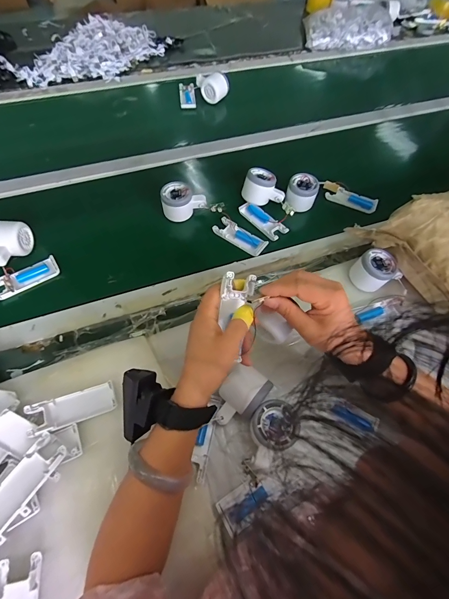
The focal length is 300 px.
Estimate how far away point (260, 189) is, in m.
0.575
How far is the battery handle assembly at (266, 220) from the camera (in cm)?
59.3
